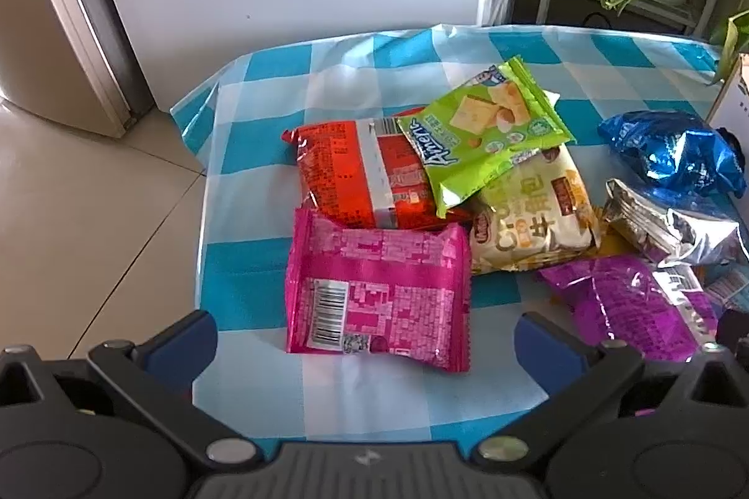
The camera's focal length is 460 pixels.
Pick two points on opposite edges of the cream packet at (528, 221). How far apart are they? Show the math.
Real size: about 5.3 cm
Edges: (512, 167), (542, 267)
Size in the image = sqrt((542 - 512)^2 + (267 - 167)^2) = 104 px
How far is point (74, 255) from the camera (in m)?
0.605
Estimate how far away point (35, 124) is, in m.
0.804
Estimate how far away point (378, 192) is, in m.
0.235
